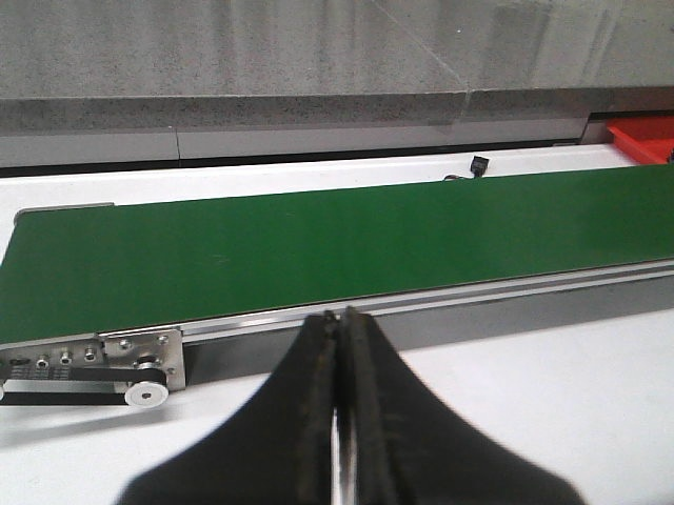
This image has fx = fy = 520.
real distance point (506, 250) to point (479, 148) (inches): 13
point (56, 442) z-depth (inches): 14
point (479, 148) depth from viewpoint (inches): 30
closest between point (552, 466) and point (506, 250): point (552, 466)
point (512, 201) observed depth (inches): 20
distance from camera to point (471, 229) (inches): 19
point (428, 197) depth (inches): 20
